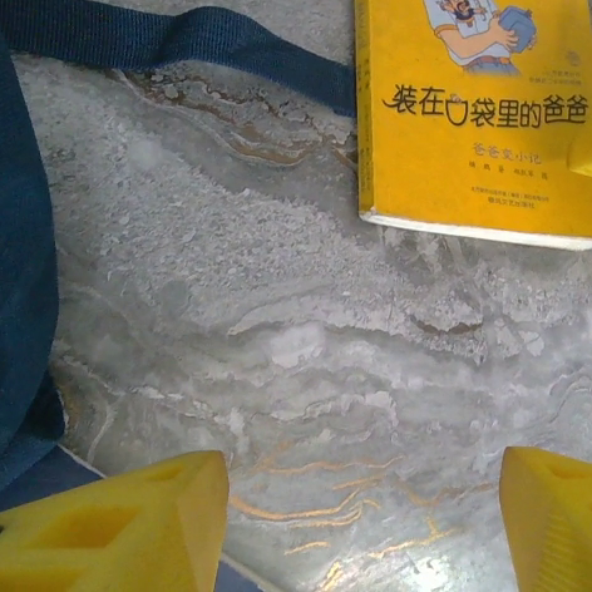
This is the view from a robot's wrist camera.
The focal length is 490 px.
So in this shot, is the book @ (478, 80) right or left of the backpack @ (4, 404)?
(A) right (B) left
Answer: A
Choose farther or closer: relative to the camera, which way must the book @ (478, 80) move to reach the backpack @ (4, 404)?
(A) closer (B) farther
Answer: A
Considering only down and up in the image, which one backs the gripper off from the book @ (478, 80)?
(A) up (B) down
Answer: B
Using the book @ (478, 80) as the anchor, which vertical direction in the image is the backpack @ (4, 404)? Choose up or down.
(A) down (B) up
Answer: A
